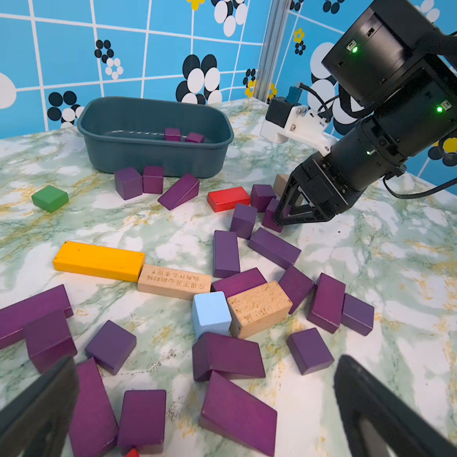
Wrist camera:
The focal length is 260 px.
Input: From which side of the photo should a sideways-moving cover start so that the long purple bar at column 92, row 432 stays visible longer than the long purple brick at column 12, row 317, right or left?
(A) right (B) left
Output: B
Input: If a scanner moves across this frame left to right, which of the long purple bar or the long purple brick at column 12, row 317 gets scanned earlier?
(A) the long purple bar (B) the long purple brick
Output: B
